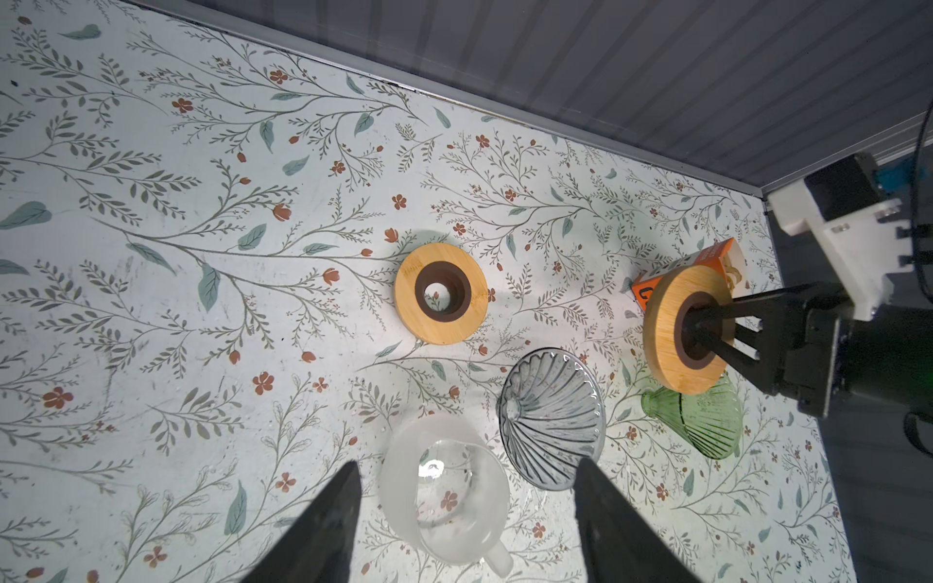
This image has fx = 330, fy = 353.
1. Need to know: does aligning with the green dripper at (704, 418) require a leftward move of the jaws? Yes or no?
No.
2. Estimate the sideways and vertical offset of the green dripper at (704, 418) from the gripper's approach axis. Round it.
Aligning the claw with the green dripper at (704, 418) in the gripper's frame takes 11 in to the right and 8 in down.
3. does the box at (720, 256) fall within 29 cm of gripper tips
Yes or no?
No.
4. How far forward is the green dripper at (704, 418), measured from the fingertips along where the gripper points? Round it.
The forward offset of the green dripper at (704, 418) from the gripper's fingertips along the approach axis is 9 in.
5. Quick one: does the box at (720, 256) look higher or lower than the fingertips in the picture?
The box at (720, 256) is higher in the picture.
